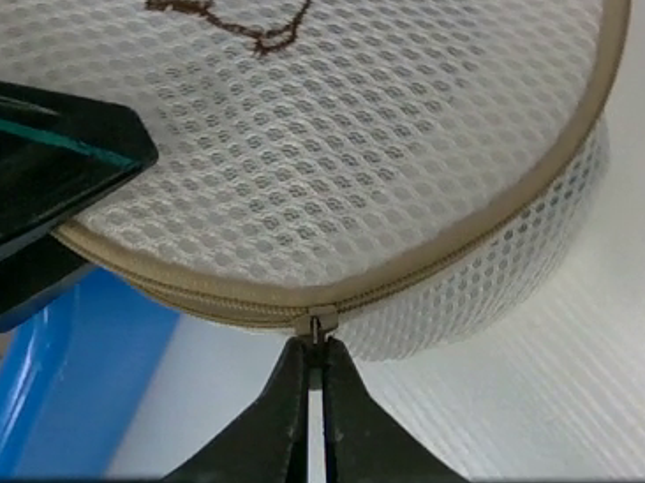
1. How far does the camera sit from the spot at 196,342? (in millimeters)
328
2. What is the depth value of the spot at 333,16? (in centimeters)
16.0
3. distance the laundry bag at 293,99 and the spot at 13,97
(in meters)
0.057
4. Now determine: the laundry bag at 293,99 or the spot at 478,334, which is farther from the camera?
spot at 478,334
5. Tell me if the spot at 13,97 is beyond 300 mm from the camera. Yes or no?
No
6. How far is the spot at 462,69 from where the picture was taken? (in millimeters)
156
